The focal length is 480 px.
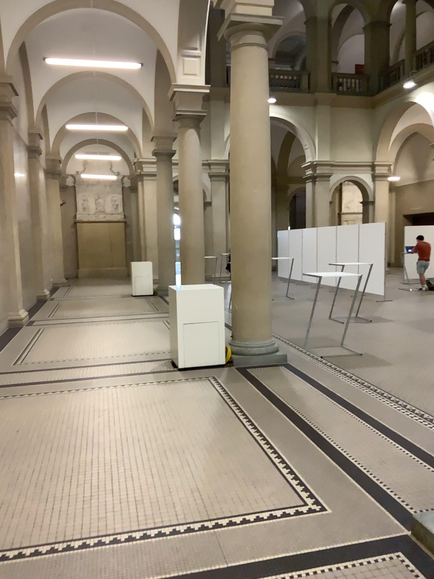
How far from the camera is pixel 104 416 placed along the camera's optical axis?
432 cm

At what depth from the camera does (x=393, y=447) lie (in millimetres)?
3557

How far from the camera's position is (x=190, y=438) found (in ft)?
12.6

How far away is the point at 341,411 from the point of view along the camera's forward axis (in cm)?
430

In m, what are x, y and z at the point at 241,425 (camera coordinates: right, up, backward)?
(0.22, -1.20, -4.07)

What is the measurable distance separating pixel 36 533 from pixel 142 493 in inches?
25.5

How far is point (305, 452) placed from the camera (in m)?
3.54

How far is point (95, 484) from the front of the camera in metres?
3.13

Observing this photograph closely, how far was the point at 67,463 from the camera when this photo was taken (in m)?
3.42

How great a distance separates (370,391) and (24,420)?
3274 millimetres

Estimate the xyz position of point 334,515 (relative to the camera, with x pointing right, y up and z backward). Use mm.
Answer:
(670, -1313, -2730)

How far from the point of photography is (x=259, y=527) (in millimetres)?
2641

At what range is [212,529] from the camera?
2629mm

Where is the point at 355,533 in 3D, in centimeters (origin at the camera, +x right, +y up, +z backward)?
(73, -132, -255)
